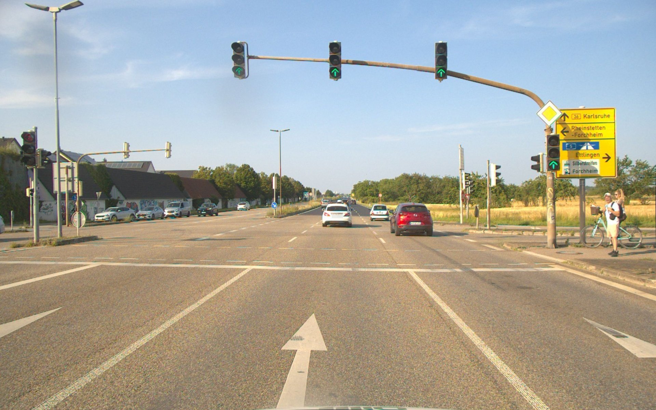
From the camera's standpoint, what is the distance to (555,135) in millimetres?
18347

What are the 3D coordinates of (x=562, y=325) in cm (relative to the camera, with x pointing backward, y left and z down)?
(-739, -306, 157)

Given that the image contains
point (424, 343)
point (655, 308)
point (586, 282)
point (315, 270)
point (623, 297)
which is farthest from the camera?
point (315, 270)

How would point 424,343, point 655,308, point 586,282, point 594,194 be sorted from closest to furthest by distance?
1. point 424,343
2. point 655,308
3. point 586,282
4. point 594,194

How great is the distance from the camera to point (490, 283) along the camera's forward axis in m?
11.0

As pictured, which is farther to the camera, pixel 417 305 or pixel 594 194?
pixel 594 194

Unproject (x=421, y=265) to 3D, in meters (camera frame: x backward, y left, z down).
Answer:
(-14.57, -2.32, 1.60)

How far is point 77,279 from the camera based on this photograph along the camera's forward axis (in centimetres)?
1096

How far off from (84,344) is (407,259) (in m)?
11.2

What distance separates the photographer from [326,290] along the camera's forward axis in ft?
33.4

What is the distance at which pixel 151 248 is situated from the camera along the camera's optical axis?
60.1 ft

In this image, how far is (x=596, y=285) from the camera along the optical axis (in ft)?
35.0

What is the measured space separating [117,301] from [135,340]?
2.71 m

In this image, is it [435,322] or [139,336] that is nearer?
[139,336]

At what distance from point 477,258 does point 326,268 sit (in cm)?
494

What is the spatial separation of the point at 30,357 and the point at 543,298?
7.69 meters

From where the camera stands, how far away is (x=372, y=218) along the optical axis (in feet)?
157

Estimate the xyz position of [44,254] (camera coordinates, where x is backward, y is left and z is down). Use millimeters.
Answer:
(-16265, 8521, 1477)

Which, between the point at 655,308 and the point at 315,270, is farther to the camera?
the point at 315,270

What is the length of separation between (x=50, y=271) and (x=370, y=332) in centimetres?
845

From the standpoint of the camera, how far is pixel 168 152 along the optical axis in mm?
42603

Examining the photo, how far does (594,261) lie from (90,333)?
38.8 ft

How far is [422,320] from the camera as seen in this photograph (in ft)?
24.6
